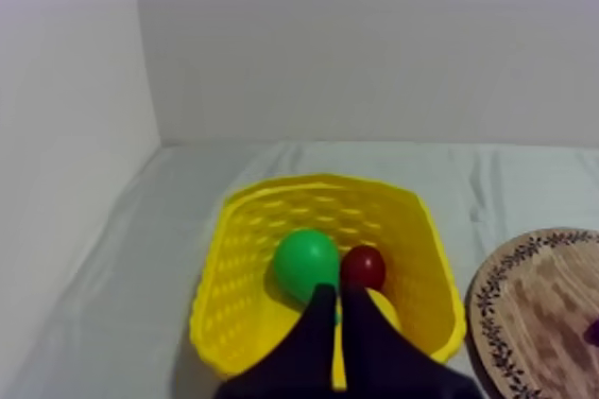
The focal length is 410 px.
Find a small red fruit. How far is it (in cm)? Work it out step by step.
Position in the image: (361, 266)
Opposite edges: (340, 265), (385, 269)
Span in the image = √((385 - 340)² + (269 - 265)²) = 45 px
Real span ≈ 4.3 cm
Distance from the camera = focal length · real span / span in the image = 410 · 4.3 / 45 = 39.2 cm
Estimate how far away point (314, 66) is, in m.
0.610
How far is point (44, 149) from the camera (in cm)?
38.2
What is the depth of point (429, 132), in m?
0.648
